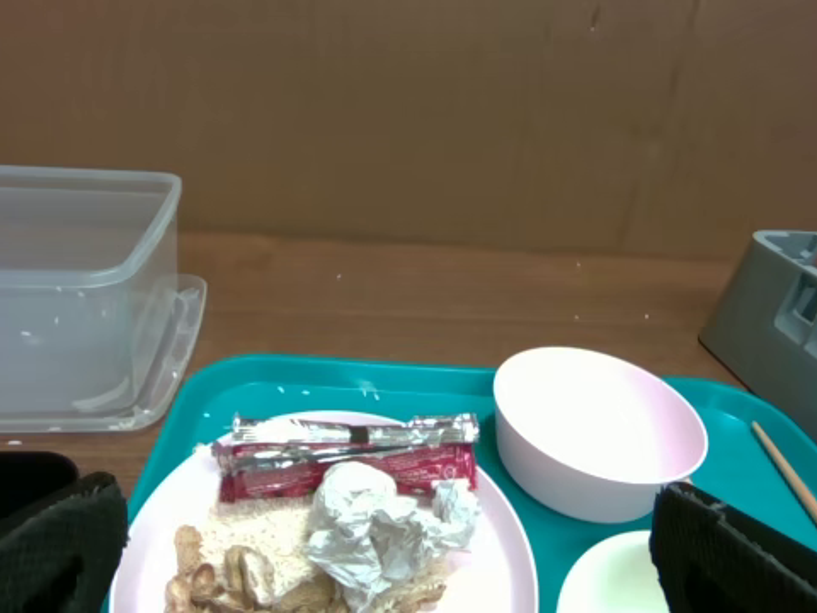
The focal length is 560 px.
distance camera the round plate @ [494, 578]
Give it in cm. Roughly is fine.
The depth is 26 centimetres.
How far apart sideways are the gripper tips and the teal tray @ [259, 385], and in what direction (cm)? Roughly is fine.
9 centimetres to the left, more or less.
For alignment with the round plate @ [494, 578], what lateral step should the arm take (cm)? Roughly is fine.
Close to 5 centimetres to the right.
